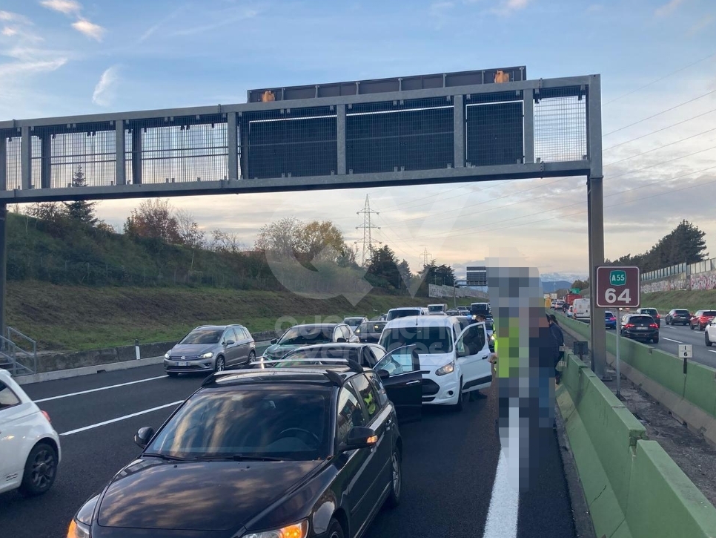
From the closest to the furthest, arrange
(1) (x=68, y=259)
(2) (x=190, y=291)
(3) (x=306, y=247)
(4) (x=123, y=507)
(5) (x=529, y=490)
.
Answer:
1. (4) (x=123, y=507)
2. (5) (x=529, y=490)
3. (1) (x=68, y=259)
4. (2) (x=190, y=291)
5. (3) (x=306, y=247)

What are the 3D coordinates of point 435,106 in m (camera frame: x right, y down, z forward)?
(2.12, -4.44, 19.78)

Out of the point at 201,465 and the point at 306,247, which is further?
the point at 306,247

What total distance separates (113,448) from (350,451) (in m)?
6.26

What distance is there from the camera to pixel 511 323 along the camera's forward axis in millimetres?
9187

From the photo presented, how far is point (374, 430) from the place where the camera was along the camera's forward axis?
21.4ft

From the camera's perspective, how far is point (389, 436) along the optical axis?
7.34 meters

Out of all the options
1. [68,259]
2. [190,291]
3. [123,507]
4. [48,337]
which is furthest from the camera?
[190,291]

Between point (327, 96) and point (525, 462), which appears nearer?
point (525, 462)

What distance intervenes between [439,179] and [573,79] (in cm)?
423

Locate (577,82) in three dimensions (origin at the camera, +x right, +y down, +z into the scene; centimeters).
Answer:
(558, -474, 1841)

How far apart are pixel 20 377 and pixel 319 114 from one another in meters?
11.5

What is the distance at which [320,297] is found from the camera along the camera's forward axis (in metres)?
64.1

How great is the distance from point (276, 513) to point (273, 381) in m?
2.07

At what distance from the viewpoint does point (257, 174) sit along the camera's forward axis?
68.6 feet

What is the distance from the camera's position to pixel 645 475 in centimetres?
459

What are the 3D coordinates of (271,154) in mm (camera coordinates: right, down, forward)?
(-2473, -3268, 20730)

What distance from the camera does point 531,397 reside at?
911cm

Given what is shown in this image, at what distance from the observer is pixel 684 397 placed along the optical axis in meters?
12.9

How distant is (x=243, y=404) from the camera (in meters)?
6.17

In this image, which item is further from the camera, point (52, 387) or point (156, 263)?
point (156, 263)

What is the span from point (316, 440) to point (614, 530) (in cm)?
236

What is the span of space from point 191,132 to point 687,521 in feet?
64.5
